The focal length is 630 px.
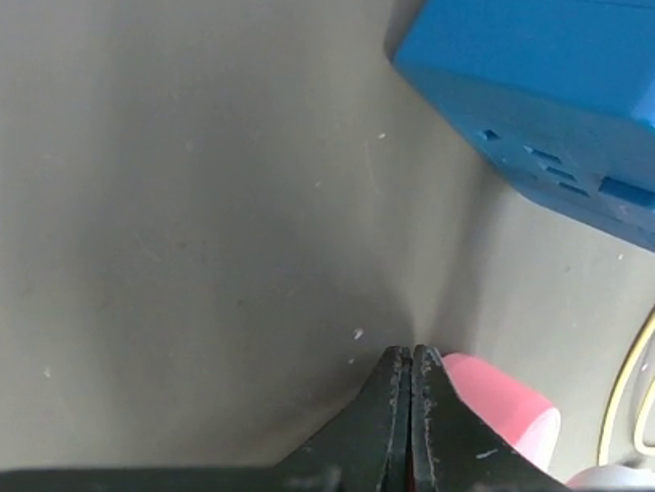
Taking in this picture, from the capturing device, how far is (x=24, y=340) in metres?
0.10

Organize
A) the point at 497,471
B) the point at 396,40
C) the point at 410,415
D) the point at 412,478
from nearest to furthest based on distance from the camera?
the point at 497,471 → the point at 412,478 → the point at 410,415 → the point at 396,40

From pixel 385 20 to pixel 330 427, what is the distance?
0.07 m

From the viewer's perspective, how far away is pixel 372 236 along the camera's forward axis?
13.3 centimetres

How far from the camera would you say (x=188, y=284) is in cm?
11.5

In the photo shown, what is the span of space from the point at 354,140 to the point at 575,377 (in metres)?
0.13

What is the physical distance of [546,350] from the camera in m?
0.19

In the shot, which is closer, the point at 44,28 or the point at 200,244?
the point at 44,28

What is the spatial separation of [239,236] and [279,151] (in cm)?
1.7

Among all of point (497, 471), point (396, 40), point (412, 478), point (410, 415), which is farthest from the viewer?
point (396, 40)

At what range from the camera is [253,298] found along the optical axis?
4.86 inches

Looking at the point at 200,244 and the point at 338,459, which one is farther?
the point at 200,244

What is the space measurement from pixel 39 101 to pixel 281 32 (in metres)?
0.04

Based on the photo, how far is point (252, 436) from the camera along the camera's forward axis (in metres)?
0.14

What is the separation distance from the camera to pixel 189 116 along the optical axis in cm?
10.4

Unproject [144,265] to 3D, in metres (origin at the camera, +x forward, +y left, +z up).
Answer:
(0.110, 0.030, -0.003)

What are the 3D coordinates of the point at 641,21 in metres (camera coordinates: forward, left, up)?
(0.080, -0.042, 0.030)

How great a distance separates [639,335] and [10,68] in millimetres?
209

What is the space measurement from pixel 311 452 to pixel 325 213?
0.05m

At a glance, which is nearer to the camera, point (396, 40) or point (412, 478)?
point (412, 478)

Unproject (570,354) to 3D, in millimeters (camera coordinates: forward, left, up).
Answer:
(196, -80, -36)

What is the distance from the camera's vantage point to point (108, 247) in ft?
0.35

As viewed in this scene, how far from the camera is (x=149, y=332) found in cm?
11.5
